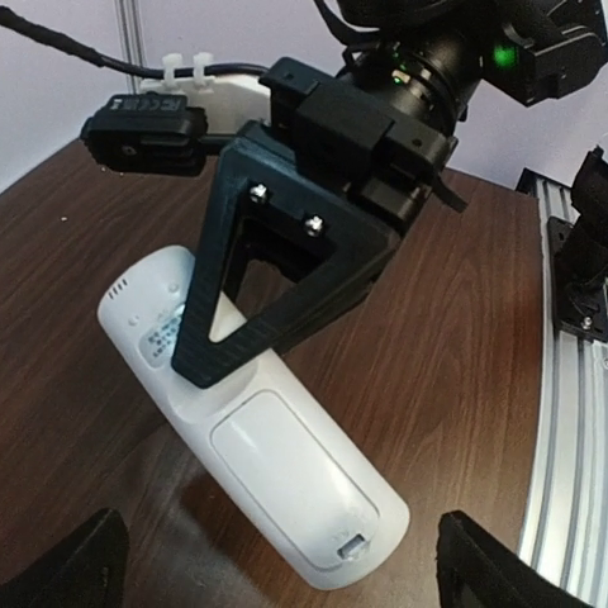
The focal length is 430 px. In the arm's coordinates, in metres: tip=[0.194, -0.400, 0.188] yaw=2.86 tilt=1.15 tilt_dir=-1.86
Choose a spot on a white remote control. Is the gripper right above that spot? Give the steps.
White remote control: pixel (279, 455)
Where the gripper would land: (279, 565)
Offset right in the picture ~ -0.001 m
Offset up in the picture ~ 0.032 m
Picture right, in the arm's axes = (cos(yaw), sin(yaw)) = (cos(2.86), sin(2.86)) = (-0.961, 0.278)
Picture up, in the arm's axes = (-sin(yaw), cos(yaw)) = (-0.278, -0.961)
Move = offset right * picture right + offset up * picture up = -0.001 * (-0.961, 0.278) + 0.032 * (-0.278, -0.961) = (-0.008, -0.031) m
New position = tip + move = (0.194, -0.400) + (-0.008, -0.031) = (0.186, -0.431) m
Distance to move = sqrt((-0.008)**2 + (-0.031)**2) = 0.032 m
Lined up (within 0.02 m)? 0.032 >= 0.02, so no
